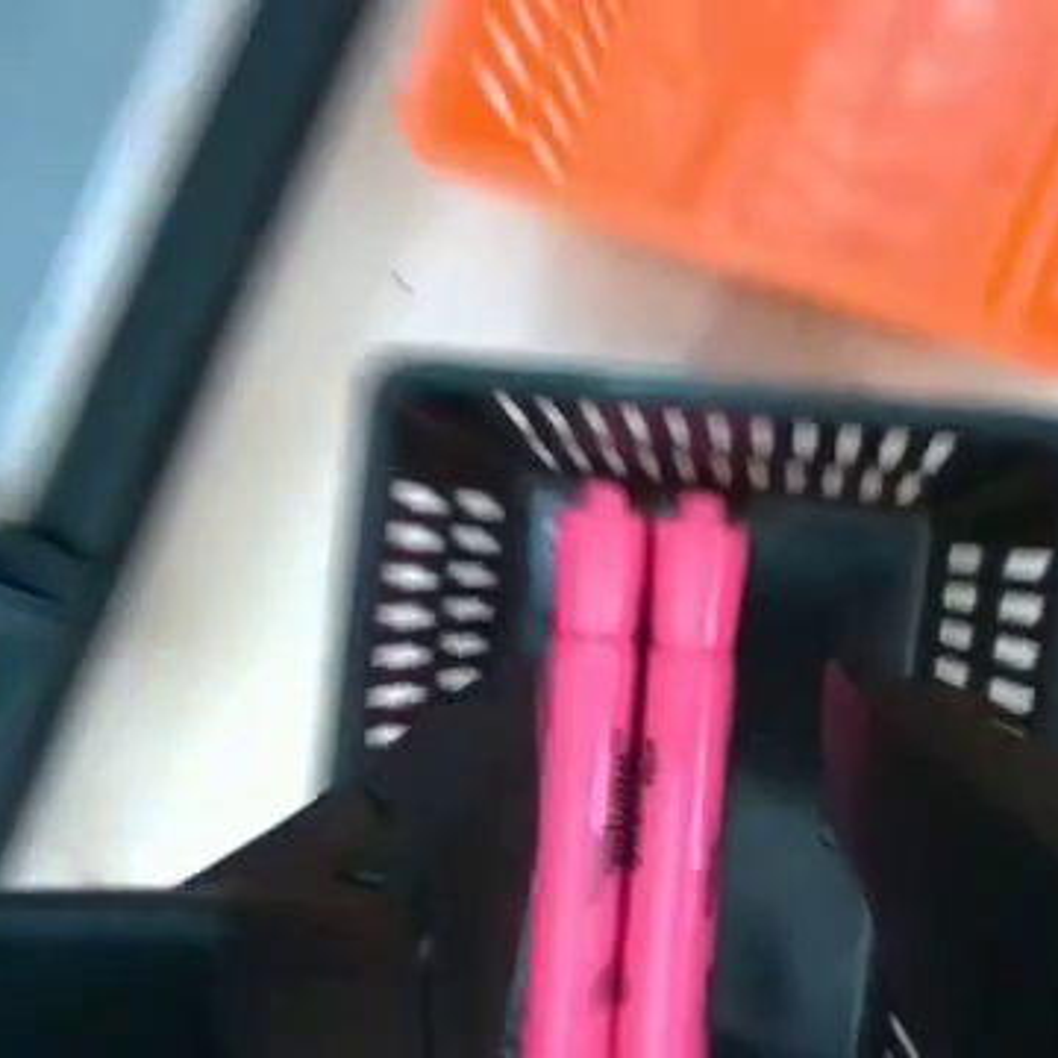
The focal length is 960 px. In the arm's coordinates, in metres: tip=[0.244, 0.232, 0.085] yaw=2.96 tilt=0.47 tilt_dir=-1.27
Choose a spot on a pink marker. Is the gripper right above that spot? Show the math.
Pink marker: at (700, 545)
Going straight down, the gripper lands at: (755, 660)
Error right in the image ≈ -0.008 m
Error up in the image ≈ 0.022 m
Image right, in the arm's axes = (cos(yaw), sin(yaw)) = (cos(2.96), sin(2.96)) = (-0.984, 0.181)
Image up, in the arm's axes = (-sin(yaw), cos(yaw)) = (-0.181, -0.984)
Move = error right × image right + error up × image up = -0.008 × (-0.984, 0.181) + 0.022 × (-0.181, -0.984) = (0.004, -0.023) m
New position = tip + move = (0.244, 0.232) + (0.004, -0.023) = (0.248, 0.209) m
Distance to move = √(0.004² + (-0.023)²) = 0.023 m
Lined up (within 0.02 m)? 0.023 ≥ 0.02, so no
